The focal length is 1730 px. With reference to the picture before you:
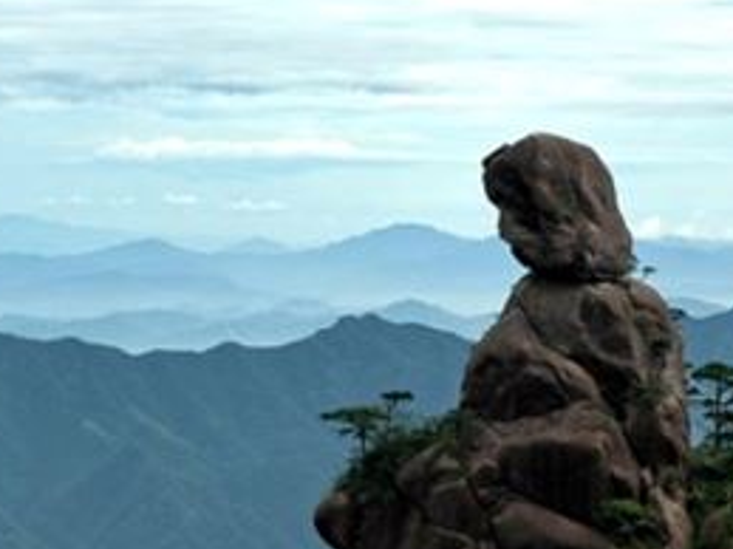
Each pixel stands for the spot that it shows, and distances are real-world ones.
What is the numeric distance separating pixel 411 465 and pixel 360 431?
2.13m

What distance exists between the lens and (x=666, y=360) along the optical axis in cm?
5525

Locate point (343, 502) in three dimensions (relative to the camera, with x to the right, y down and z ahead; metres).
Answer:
(-0.70, 7.13, 54.02)

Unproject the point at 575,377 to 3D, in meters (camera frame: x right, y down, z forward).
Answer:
(6.32, 3.15, 53.09)

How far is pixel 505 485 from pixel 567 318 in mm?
6327

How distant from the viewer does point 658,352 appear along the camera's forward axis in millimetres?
55306

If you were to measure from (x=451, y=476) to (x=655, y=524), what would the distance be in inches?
236

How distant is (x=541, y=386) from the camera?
52.9 metres

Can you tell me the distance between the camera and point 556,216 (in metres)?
56.1

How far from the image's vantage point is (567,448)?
50.8 meters

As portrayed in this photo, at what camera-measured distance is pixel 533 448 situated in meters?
51.1

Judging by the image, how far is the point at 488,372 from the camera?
53.8 metres

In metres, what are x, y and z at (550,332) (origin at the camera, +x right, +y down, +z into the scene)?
(5.69, 1.82, 54.47)

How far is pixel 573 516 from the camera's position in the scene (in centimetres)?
5074

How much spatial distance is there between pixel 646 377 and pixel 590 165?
8214mm

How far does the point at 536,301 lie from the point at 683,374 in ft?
17.3

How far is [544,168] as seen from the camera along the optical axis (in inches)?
2248

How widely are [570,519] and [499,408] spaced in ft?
14.8
